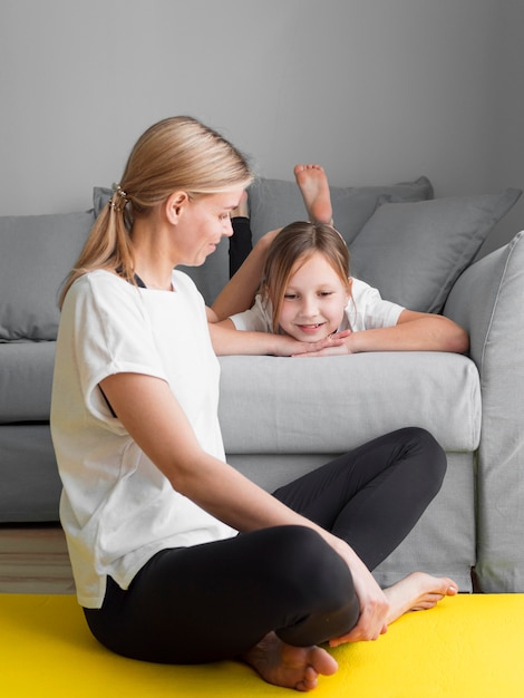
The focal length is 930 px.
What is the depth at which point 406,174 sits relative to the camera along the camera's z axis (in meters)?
3.38

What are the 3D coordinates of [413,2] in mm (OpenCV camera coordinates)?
(534, -1223, 3295)

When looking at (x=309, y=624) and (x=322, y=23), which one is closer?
(x=309, y=624)

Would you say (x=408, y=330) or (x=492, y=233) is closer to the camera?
(x=408, y=330)

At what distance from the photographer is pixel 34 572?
204cm

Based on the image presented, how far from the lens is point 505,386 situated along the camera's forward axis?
179cm

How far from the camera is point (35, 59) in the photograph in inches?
139

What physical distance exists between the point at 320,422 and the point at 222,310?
0.52 meters

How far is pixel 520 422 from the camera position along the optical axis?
5.82 ft

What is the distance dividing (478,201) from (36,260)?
1.43 metres

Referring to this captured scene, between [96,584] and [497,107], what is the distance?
2.52 metres

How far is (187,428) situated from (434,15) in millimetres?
2498

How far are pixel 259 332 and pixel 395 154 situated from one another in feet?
5.17

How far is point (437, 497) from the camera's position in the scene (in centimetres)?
180

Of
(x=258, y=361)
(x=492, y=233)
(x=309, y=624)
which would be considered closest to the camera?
(x=309, y=624)

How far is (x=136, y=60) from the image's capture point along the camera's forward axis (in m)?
3.46

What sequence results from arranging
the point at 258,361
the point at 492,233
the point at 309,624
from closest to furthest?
the point at 309,624 → the point at 258,361 → the point at 492,233

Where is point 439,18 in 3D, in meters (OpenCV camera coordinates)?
(0.63, -1.17, 3.29)

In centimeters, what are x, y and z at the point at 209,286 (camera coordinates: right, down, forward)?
(-17, -20, 300)

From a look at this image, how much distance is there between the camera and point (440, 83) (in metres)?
3.31

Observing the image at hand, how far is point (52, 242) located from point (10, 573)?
1392 mm

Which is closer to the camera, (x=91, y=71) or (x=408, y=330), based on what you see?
(x=408, y=330)

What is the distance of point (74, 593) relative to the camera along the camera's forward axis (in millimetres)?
1842
